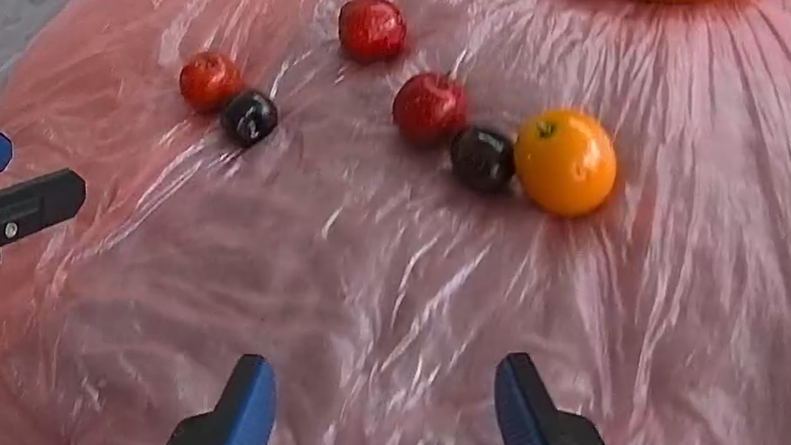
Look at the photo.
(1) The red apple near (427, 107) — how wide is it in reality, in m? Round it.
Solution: Just about 0.03 m.
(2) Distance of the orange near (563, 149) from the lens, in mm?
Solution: I'd say 194 mm.
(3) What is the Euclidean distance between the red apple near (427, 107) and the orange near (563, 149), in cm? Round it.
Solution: My estimate is 6 cm.
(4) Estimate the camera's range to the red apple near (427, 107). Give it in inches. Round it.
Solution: The red apple near (427, 107) sits about 9 in away.
